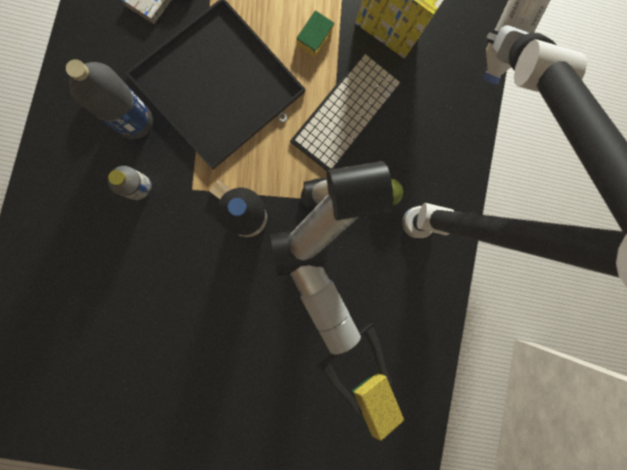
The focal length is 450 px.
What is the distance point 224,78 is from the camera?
1.093 meters

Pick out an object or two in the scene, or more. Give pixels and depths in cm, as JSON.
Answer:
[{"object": "sponge", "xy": [377, 406], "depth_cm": 78.1}, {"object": "bottle", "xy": [242, 212], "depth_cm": 78.0}]

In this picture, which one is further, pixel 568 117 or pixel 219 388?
pixel 219 388

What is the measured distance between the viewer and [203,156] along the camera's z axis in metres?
1.065

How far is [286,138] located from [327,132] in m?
0.101

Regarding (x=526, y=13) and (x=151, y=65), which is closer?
(x=526, y=13)

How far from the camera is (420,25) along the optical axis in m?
0.973

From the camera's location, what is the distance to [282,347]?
108.6cm

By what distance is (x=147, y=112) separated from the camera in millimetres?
1033

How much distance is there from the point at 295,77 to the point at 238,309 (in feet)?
1.878

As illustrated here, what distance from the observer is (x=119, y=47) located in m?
1.080

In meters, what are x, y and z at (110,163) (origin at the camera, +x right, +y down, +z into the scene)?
(-0.472, -0.167, 1.070)

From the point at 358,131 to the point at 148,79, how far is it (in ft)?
1.692

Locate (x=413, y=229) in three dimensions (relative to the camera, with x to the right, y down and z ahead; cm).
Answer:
(24.2, -1.3, 108.5)

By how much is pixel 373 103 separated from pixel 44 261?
85.0 cm

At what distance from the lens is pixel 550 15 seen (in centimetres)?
181.7

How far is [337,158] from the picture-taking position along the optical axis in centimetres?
109.4
